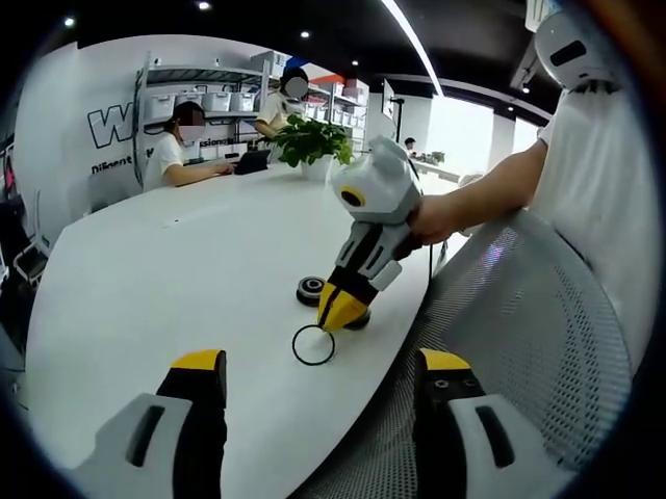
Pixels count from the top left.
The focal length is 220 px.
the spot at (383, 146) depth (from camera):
180 mm.
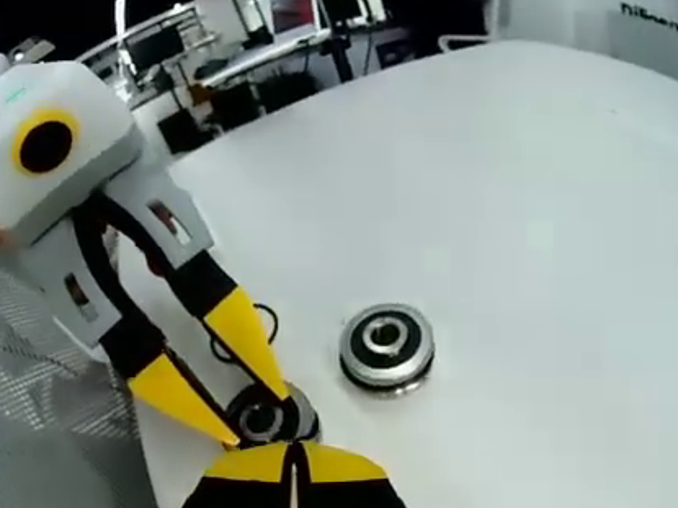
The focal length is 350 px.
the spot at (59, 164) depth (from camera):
96 mm.
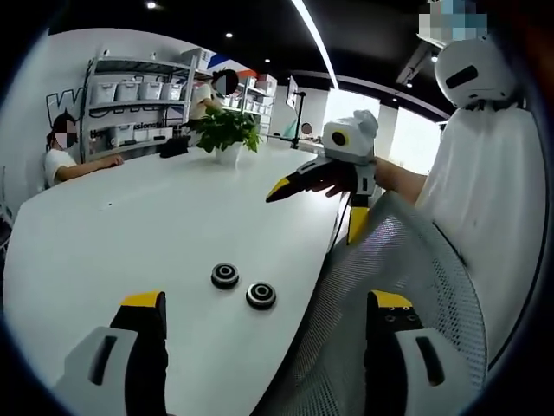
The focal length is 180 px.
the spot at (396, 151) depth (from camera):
4382 mm.
